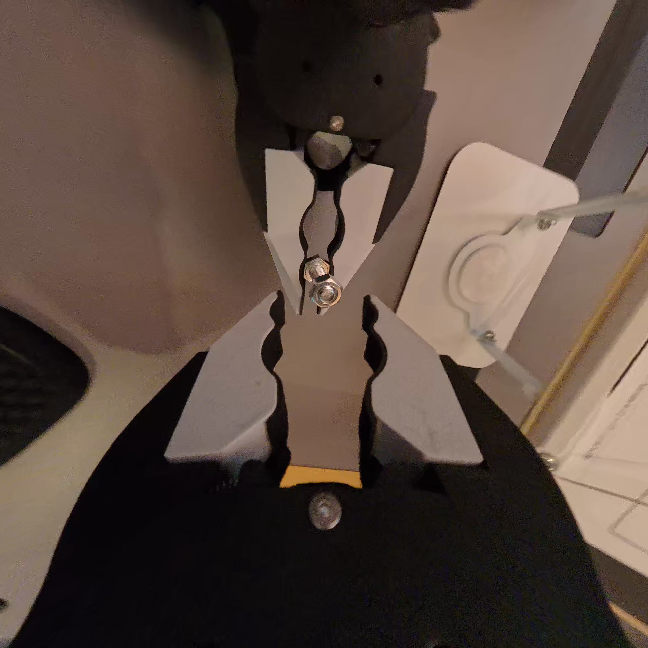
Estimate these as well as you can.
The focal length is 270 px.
- Quick one: depth of the spot at pixel (417, 125)?
- 5.1 in
- Depth to the nut located at (326, 293), please.
- 5.8 in
- Can you tell how far the spot at pixel (81, 359) is from the camera?
- 10.3 in
- Are the camera and the spot at pixel (564, 342) separated by more than 6.2 in?
- Yes
- The spot at pixel (617, 523) vs the spot at pixel (349, 95): is the first one nearer the camera?
- No
- Between the spot at pixel (486, 264) and the spot at pixel (423, 86), which is further from where the shot was taken?
- The spot at pixel (486, 264)
